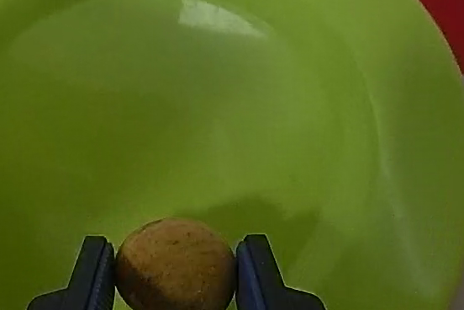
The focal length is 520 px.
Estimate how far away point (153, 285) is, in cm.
10.8
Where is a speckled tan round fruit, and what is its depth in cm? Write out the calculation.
Position in the image: (173, 270)
Edge pixels: (128, 236), (224, 308)
Size in pixels = sqrt((224 - 128)^2 + (308 - 236)^2) = 120 px
Physical size ≈ 2.7 cm
Distance = focal length * physical size / size in pixels = 520 * 2.7 / 120 = 11.7 cm
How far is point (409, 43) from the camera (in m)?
0.153
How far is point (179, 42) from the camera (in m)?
0.182
